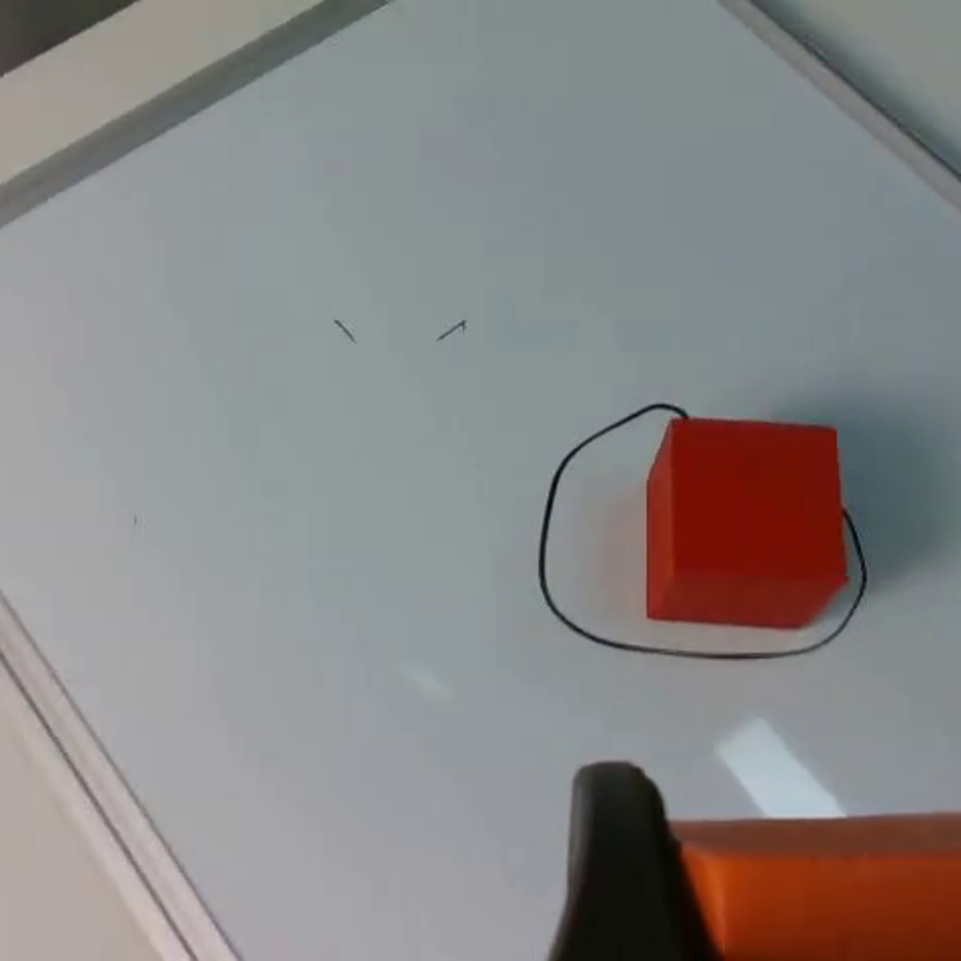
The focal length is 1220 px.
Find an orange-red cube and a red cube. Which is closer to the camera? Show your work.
Orange-red cube: pixel (893, 881), depth ≈ 8.9 cm
Red cube: pixel (743, 521), depth ≈ 35.6 cm
Depths: 8.9 < 35.6
Answer: orange-red cube
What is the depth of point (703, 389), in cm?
43.0
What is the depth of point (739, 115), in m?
0.480
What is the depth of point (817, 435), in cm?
36.4
